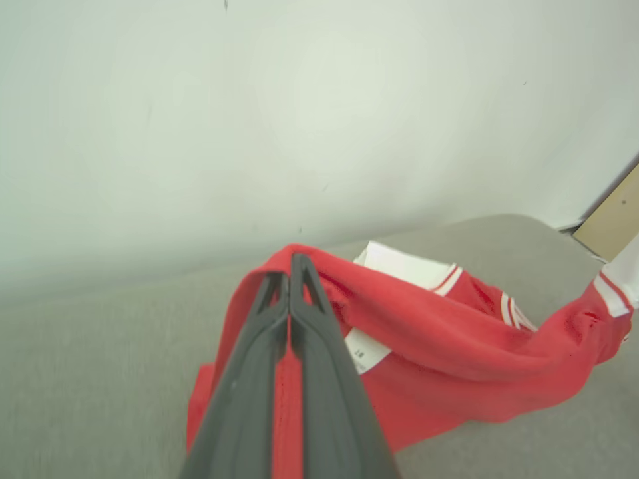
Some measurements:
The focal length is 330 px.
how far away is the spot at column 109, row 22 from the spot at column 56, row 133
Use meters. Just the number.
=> 0.115
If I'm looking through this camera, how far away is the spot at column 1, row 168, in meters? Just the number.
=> 0.274
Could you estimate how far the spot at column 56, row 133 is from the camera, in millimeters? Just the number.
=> 279
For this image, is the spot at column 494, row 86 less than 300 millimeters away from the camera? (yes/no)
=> No
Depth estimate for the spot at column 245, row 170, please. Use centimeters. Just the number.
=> 40.1
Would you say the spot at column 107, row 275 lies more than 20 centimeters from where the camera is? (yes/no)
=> Yes
